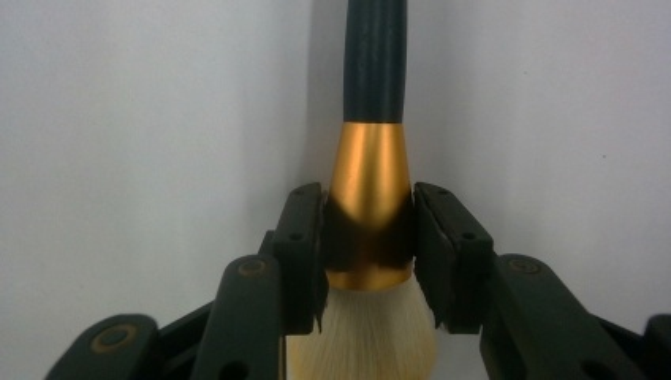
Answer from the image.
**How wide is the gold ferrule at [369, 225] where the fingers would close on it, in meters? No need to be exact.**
It's about 0.02 meters across.

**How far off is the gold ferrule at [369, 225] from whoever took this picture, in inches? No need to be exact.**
It's 3 inches away.

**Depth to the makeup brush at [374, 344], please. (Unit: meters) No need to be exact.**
The depth is 0.08 meters.

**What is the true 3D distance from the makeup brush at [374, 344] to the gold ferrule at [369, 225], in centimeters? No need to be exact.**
Close to 3 centimeters.

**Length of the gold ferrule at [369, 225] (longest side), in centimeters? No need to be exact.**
Best guess, 4 centimeters.

